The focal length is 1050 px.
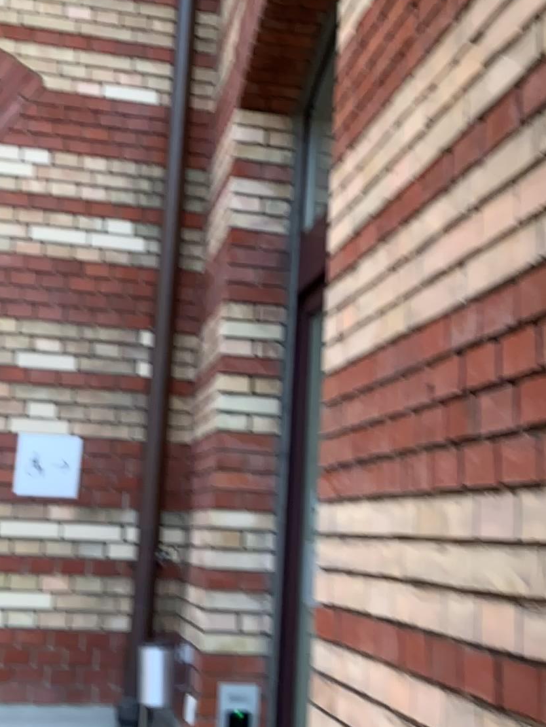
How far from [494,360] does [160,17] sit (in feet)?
12.6

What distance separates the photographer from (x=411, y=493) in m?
1.75

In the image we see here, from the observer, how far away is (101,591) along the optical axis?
4.40m

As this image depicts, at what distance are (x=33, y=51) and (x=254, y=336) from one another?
5.97 feet

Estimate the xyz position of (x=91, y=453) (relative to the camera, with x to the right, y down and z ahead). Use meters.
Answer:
(-0.77, 0.38, 4.46)

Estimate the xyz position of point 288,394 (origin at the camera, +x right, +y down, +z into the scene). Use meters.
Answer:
(0.06, 0.12, 3.97)

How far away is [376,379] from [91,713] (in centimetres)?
280

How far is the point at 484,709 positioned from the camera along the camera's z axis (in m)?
1.43

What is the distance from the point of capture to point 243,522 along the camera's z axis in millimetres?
3771

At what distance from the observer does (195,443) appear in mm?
3957

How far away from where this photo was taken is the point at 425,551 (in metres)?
1.66

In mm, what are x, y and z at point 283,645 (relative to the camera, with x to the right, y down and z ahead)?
(37, 990, 3746)

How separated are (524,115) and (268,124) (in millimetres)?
2709

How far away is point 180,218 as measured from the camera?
4.60 metres

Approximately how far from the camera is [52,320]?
14.8 ft

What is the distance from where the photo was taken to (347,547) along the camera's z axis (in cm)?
204
